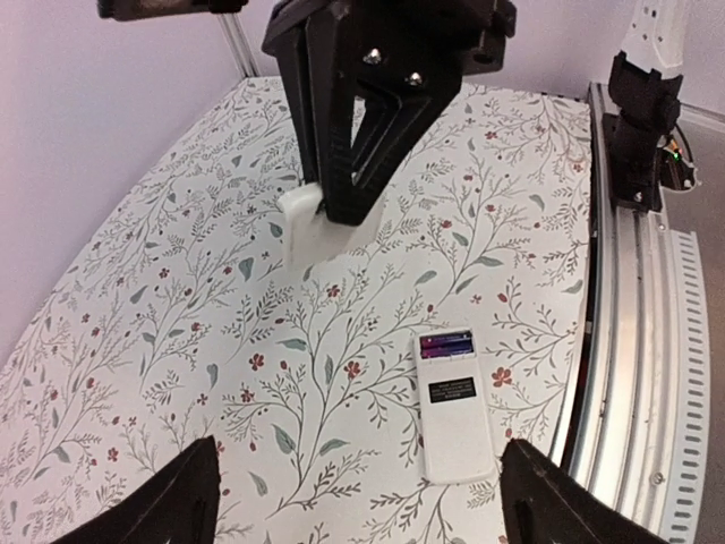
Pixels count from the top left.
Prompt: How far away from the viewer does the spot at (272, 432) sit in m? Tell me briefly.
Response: 0.315m or so.

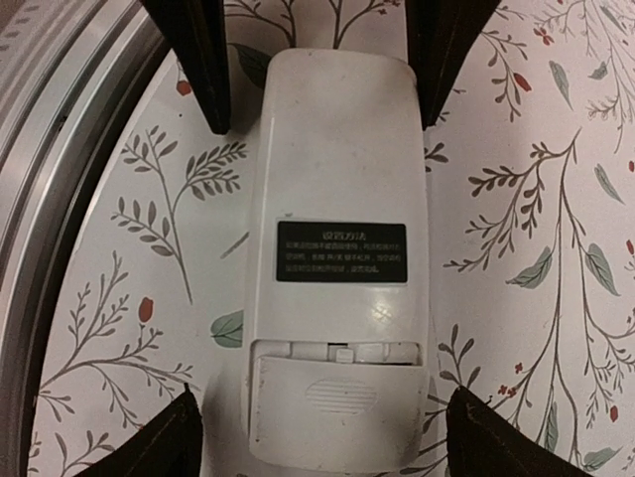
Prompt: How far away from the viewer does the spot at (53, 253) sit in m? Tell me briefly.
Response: 0.109m or so.

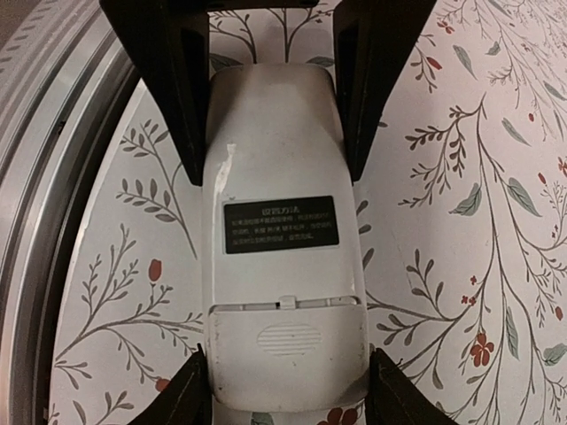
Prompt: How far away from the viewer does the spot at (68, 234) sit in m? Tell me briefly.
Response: 0.113m or so.

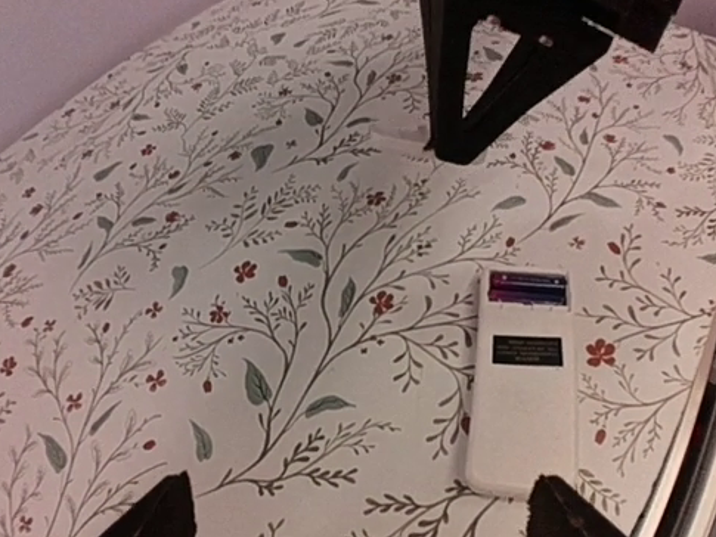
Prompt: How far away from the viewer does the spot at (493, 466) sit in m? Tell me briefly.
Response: 0.214m or so.

